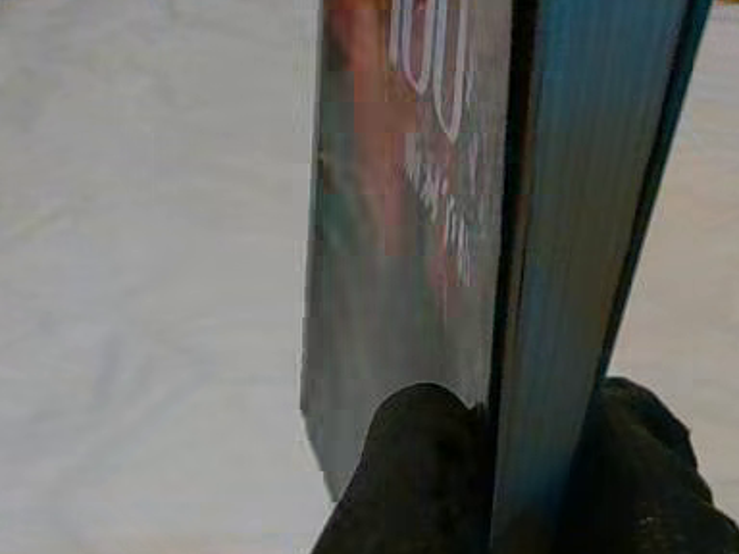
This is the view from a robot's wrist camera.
In the actual world, the spot at <501, 260> is how far from the spot at <45, 97>? Measure in millimeters. No need to be exact. Don't use digits.
Answer: six hundred ninety-eight millimetres
What's the camera depth reading for the spot at <45, 97>? Measure in millimeters. No need to be exact. Don't use digits.
Answer: six hundred eighty-six millimetres
Report the depth value at the spot at <89, 351>. Measure in millimeters. No need to be exact. Don't use digits.
Answer: three hundred eighty-six millimetres
the depth at the spot at <41, 522>? Measure in millimeters. No need to be exact. Don't use digits.
Answer: three hundred millimetres
